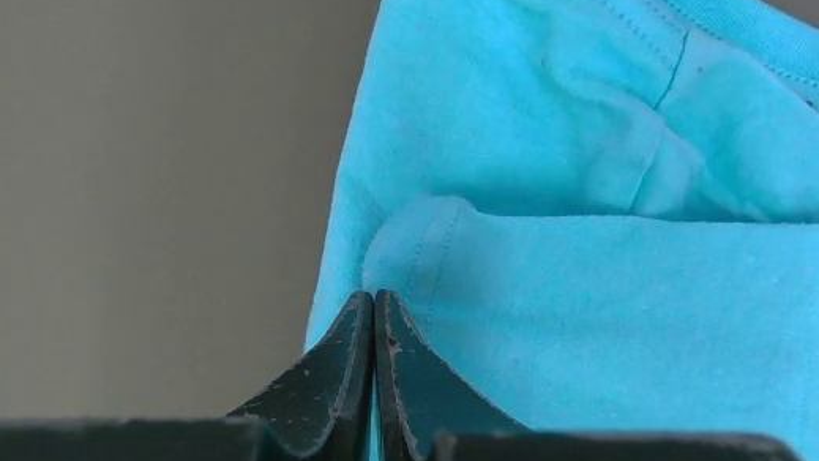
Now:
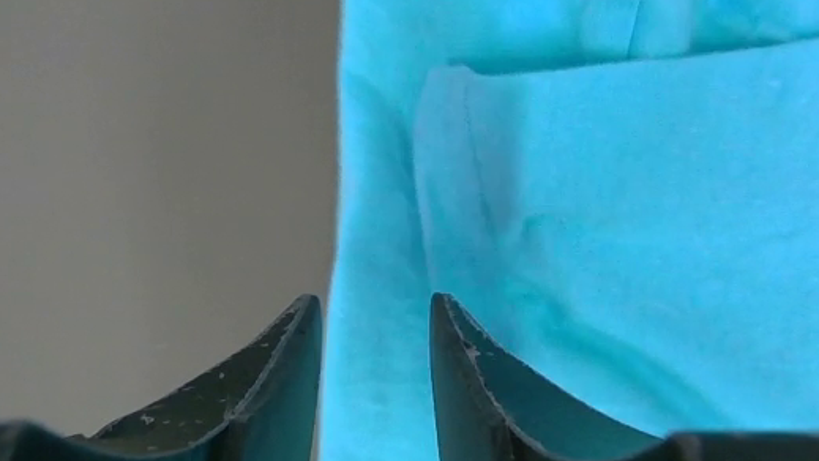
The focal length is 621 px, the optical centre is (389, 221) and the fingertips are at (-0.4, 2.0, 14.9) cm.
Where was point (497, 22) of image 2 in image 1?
[505, 157]
